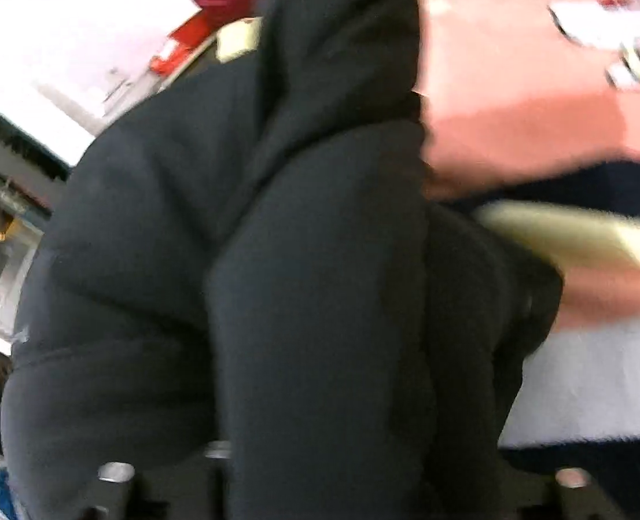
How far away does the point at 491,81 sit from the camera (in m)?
0.234

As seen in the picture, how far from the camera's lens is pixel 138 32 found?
121.0 centimetres

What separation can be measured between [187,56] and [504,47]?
130.6 centimetres

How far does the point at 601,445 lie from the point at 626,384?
25mm

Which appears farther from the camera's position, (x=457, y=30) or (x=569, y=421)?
(x=457, y=30)

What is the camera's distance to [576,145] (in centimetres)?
15.4

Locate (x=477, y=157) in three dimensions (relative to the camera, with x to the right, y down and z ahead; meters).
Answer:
(0.095, -0.065, 0.198)

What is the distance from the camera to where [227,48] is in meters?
1.169

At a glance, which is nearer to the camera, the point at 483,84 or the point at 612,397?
the point at 612,397

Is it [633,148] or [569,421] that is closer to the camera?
[569,421]

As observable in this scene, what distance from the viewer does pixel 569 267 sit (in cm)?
12.6

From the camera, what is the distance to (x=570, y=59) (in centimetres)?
19.4

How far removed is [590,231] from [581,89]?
0.431ft

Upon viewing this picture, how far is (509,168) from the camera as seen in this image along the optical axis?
0.177 m

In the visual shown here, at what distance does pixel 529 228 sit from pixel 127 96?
149.8cm

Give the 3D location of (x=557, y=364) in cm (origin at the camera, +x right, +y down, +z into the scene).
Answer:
(9.6, 4.1, 11.7)

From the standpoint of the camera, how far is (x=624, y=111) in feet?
0.464

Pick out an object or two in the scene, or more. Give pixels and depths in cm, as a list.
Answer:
- blanket (627, 129): 13.4 cm
- red box (176, 51): 115.9 cm
